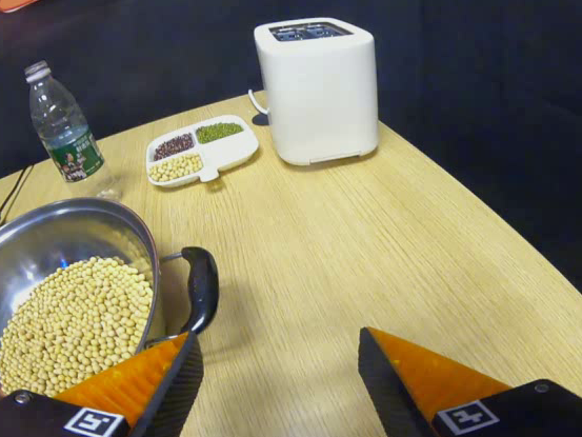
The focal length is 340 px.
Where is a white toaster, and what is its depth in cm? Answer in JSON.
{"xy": [318, 88], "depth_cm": 33.0}
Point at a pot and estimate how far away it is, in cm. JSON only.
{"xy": [20, 258], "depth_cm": 27.8}
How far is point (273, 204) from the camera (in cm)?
35.0
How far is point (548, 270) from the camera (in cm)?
20.4
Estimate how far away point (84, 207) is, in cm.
28.4
